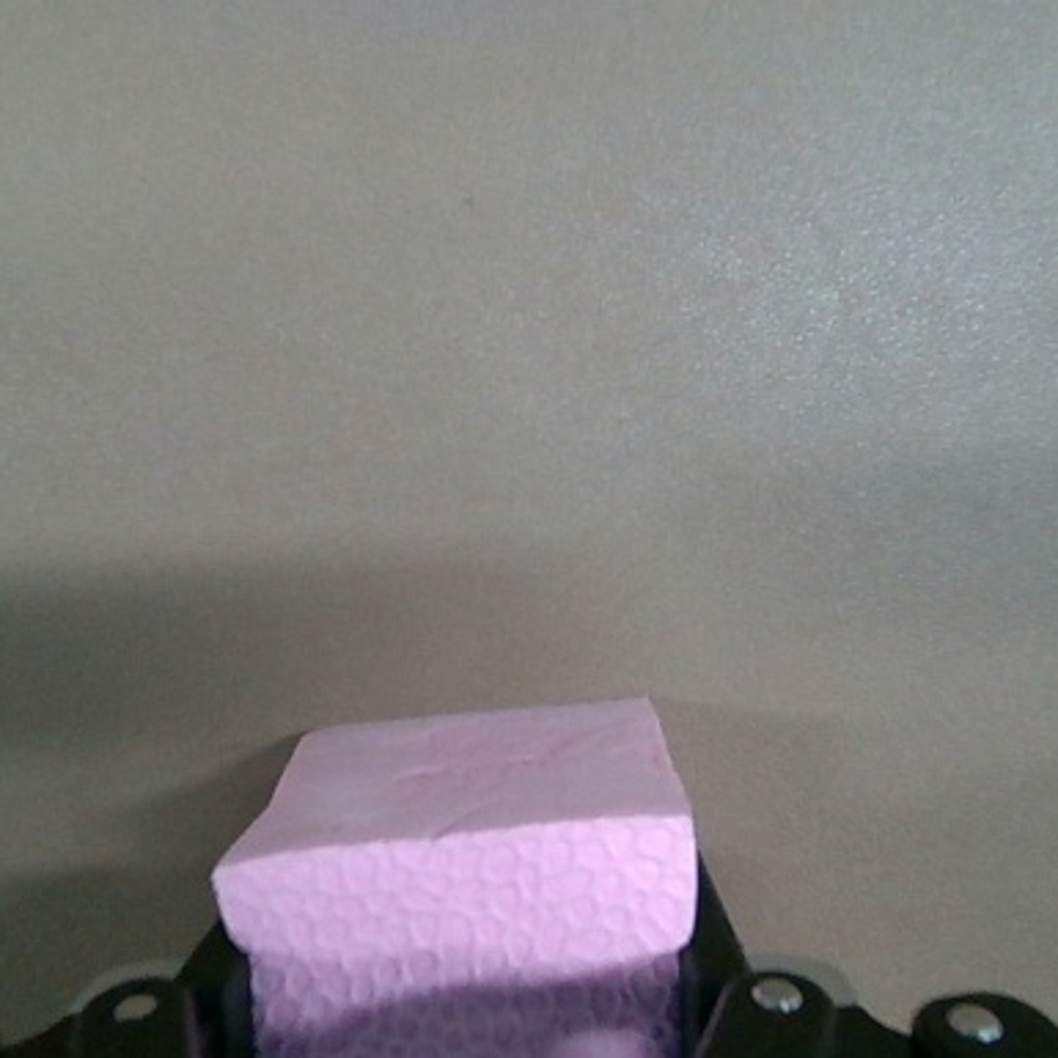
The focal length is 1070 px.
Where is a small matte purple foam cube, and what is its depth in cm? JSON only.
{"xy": [457, 894], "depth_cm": 12.5}
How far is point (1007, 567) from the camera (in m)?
0.19
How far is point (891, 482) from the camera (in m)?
0.19
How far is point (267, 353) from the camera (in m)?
0.18
